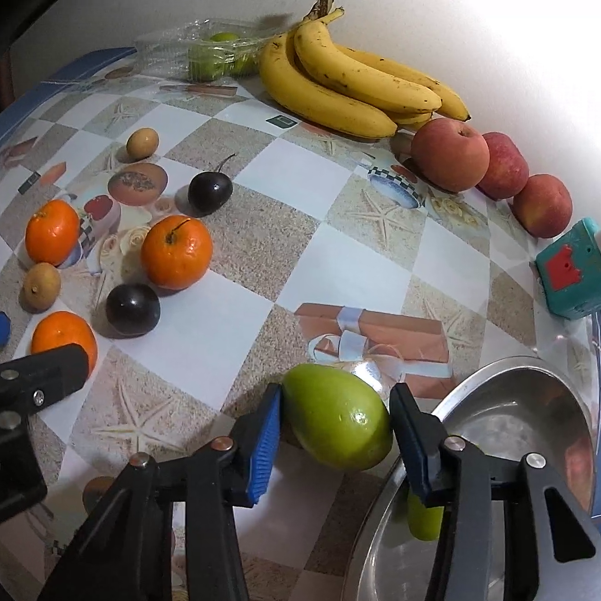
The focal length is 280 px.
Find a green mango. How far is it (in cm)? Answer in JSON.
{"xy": [336, 416], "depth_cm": 10.0}
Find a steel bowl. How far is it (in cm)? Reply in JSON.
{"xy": [521, 397], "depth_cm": 16.0}
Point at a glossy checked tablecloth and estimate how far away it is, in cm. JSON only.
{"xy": [290, 185], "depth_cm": 17.5}
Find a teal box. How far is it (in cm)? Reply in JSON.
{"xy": [576, 272], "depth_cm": 19.3}
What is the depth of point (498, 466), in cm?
6.8
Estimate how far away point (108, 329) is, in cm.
11.2
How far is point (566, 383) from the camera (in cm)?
15.4
